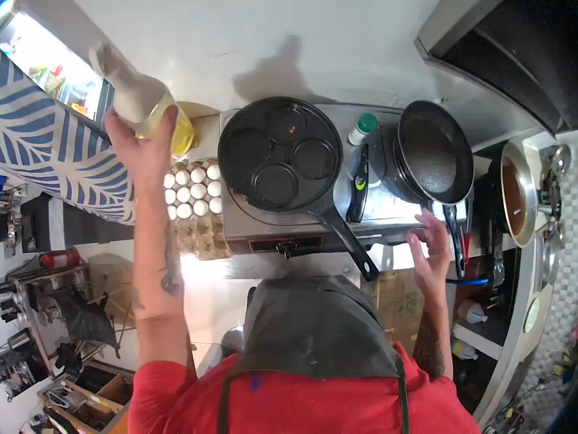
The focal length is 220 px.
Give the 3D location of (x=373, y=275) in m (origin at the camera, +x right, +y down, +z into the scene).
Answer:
(0.175, 0.118, 0.429)

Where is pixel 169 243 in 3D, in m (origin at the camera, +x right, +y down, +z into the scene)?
(-0.179, 0.039, 0.302)

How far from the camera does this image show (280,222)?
479mm

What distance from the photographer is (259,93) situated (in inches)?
22.59

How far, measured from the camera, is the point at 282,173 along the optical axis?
1.568ft

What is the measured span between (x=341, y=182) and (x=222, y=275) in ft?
3.447

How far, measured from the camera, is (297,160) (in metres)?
0.481

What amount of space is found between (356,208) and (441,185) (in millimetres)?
278

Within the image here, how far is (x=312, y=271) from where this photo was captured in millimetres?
681

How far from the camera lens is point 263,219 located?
0.482 meters

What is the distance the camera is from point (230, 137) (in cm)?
46.5

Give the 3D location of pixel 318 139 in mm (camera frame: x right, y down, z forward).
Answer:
(70, -178, 488)

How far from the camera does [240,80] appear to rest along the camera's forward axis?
499 millimetres

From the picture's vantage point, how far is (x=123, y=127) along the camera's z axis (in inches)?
8.17
